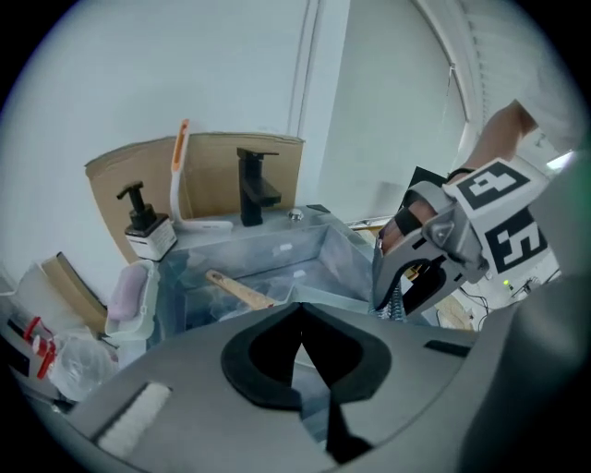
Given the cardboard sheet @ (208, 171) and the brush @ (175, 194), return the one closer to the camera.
The brush.
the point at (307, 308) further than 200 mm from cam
Nope.
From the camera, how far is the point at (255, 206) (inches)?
12.2 in.
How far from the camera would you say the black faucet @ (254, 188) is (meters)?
0.215 m.
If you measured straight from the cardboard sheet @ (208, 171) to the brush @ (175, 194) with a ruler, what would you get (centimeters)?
10.4 cm.
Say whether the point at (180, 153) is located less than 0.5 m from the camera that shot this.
Yep.
